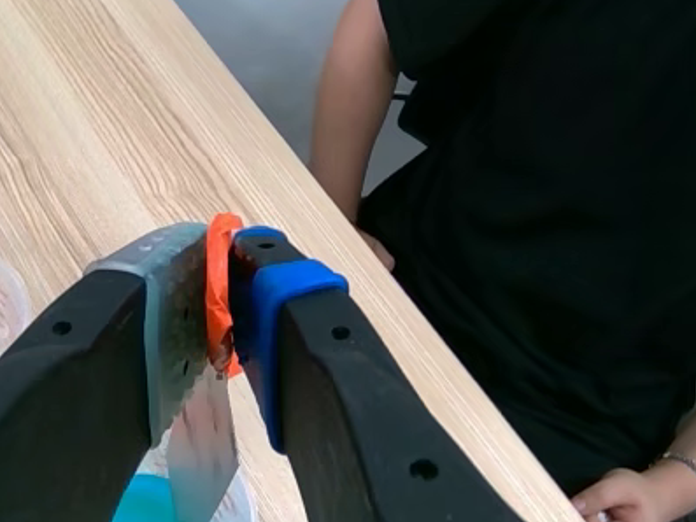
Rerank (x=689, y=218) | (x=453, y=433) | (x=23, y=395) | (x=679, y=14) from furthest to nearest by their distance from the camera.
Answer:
(x=689, y=218)
(x=679, y=14)
(x=453, y=433)
(x=23, y=395)

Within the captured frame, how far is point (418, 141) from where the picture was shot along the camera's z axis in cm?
90.6

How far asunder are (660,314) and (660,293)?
0.89 inches

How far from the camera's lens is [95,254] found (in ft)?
1.541

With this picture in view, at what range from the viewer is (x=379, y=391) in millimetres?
78

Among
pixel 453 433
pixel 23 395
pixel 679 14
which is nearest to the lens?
pixel 23 395

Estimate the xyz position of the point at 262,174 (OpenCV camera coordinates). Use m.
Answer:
(-0.072, -0.073, 0.571)

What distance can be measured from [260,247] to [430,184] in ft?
2.098

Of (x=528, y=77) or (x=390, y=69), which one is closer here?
(x=528, y=77)

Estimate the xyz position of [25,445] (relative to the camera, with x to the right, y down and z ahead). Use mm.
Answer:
(-34, 20, 70)

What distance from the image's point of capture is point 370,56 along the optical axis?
2.346 ft

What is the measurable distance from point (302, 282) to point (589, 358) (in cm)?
64.4

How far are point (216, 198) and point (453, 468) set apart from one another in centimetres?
49.0

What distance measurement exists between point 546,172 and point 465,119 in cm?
11.0

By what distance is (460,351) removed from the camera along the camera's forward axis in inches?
28.42

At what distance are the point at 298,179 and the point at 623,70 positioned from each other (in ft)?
0.933

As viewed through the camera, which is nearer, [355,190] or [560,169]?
[560,169]

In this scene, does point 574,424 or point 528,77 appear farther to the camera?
point 574,424

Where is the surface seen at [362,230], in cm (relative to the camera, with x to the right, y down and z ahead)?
(1.5, -3.7, 81.7)

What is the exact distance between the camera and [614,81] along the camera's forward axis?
58.8 cm

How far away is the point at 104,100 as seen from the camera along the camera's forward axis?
0.550m

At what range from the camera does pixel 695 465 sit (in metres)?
0.695

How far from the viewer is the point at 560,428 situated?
719mm
